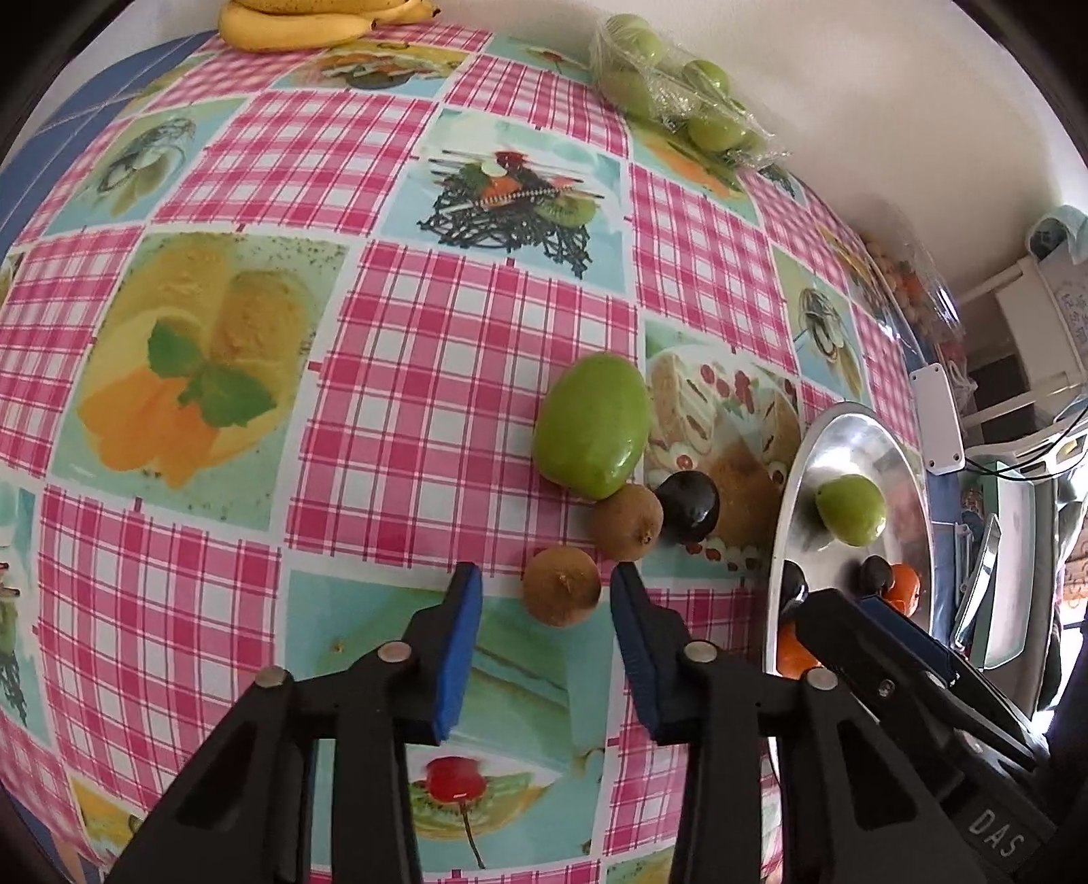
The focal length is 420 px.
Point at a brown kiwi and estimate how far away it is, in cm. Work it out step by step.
Pixel: (561, 581)
Edge pixels: (561, 546), (561, 626)
Span in the image = 626 - 546 = 80 px
Physical span ≈ 2.5 cm
Distance = focal length * physical span / span in the image = 420 * 2.5 / 80 = 13.1 cm
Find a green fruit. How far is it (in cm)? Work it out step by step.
Pixel: (591, 434)
Edge pixels: (545, 399), (644, 446)
Span in the image = sqrt((644 - 545)^2 + (446 - 399)^2) = 110 px
Physical span ≈ 3.5 cm
Distance = focal length * physical span / span in the image = 420 * 3.5 / 110 = 13.4 cm
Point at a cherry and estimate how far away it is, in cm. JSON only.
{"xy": [455, 780], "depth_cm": 11.1}
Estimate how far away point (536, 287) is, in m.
0.17
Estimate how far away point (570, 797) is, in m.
0.12
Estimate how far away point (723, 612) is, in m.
0.16
